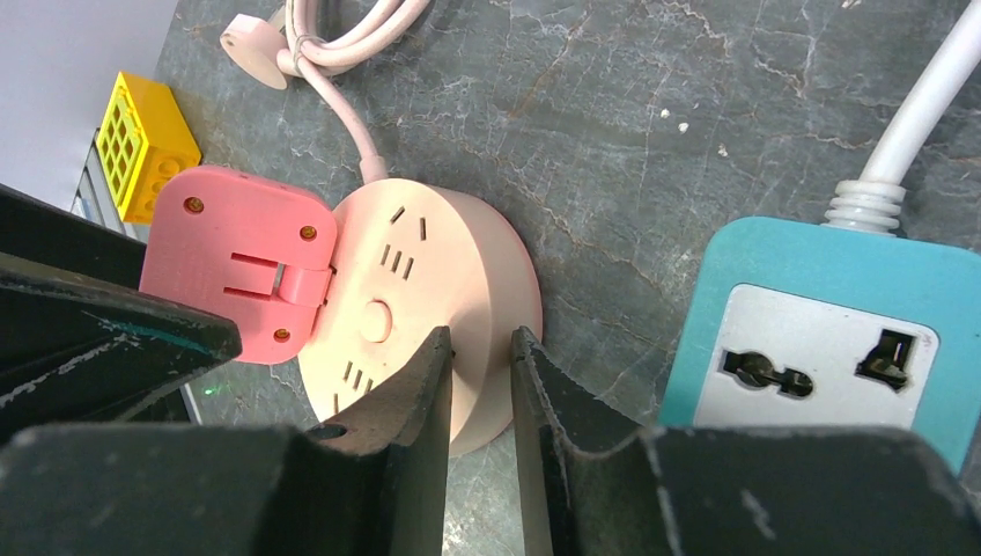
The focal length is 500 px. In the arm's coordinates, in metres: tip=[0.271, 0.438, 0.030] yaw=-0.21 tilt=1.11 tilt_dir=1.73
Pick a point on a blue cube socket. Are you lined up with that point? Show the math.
Blue cube socket: at (798, 280)
Where the gripper would land if lowered vertically: (482, 335)
Gap right in the picture ≈ 0.083 m
Gap up in the picture ≈ 0.010 m
Picture right, in the arm's axes = (cos(yaw), sin(yaw)) = (cos(-0.21), sin(-0.21)) = (0.978, -0.208)
Picture up, in the arm's axes = (-sin(yaw), cos(yaw)) = (0.208, 0.978)
Move = gap right · picture right + gap up · picture up = 0.083 · (0.978, -0.208) + 0.010 · (0.208, 0.978) = (0.083, -0.007) m
Target = tip + move = (0.271, 0.438) + (0.083, -0.007) = (0.354, 0.431) m
Length of the move = √(0.083² + (-0.007)²) = 0.083 m
Lined up (within 0.02 m)? 0.083 ≥ 0.02, so no
